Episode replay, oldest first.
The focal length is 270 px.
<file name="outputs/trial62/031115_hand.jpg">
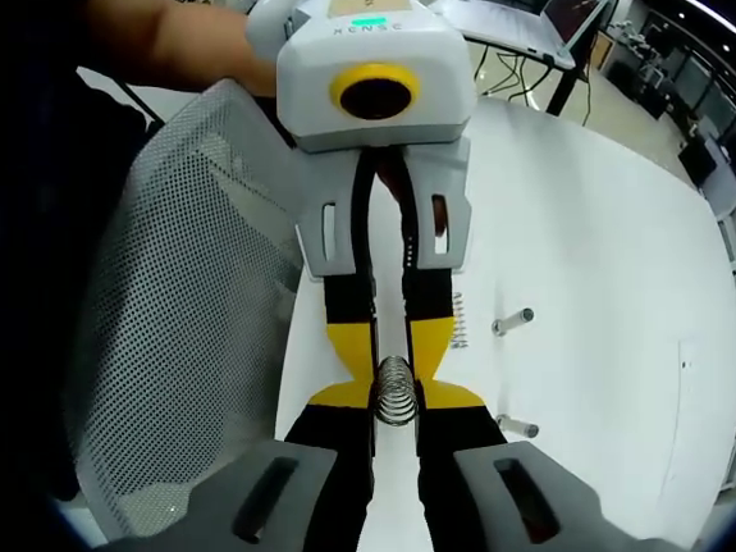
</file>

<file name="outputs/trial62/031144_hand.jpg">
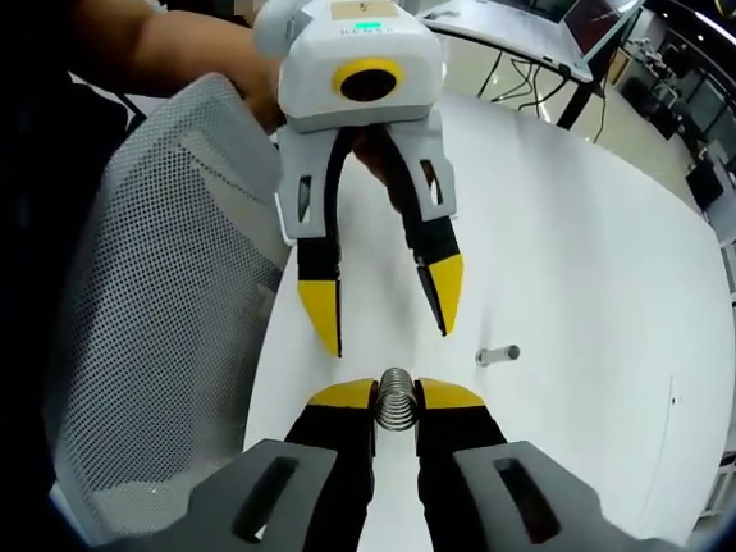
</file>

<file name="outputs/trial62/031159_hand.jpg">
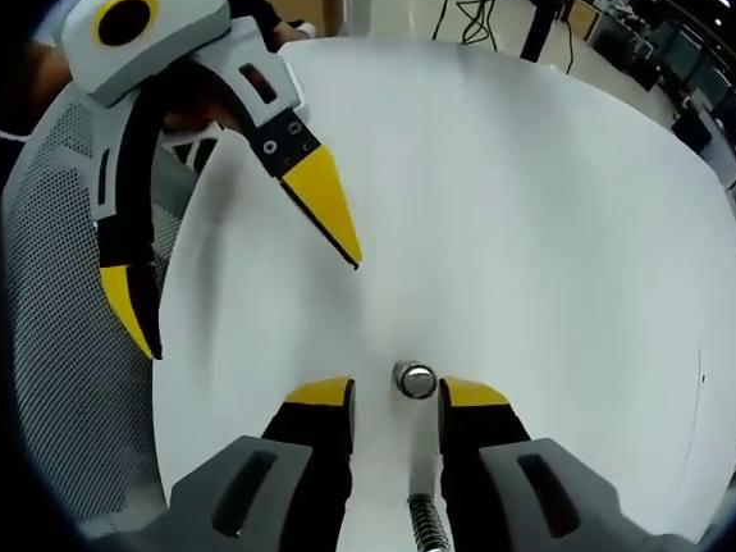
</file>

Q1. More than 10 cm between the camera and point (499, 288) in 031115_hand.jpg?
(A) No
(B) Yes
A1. (B)

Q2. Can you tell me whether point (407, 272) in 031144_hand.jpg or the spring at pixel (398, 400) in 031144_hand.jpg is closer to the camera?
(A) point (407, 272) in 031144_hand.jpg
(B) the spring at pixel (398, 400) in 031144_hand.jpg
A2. (B)

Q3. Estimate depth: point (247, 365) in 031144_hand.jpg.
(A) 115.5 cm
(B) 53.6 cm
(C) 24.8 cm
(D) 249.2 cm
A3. (C)

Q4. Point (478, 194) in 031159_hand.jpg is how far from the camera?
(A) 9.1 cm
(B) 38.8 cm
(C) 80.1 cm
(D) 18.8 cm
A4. (D)

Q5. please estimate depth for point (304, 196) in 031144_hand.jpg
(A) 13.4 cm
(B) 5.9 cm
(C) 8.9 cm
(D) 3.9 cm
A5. (A)

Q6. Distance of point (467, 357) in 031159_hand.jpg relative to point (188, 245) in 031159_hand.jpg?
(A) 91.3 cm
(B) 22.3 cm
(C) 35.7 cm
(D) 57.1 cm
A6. (B)

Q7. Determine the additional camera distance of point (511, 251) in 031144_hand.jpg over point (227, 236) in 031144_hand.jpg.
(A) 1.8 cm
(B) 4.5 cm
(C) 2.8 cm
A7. (B)

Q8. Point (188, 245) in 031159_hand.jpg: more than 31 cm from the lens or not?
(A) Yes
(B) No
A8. (B)

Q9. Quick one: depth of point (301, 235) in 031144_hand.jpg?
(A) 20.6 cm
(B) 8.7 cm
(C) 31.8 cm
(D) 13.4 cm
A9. (D)

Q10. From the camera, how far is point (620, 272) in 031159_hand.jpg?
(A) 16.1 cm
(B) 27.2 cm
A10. (A)

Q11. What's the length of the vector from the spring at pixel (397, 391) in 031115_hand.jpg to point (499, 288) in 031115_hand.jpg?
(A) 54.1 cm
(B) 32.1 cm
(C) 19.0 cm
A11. (C)

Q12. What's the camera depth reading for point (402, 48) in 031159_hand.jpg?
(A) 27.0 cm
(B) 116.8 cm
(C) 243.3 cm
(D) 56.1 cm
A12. (A)

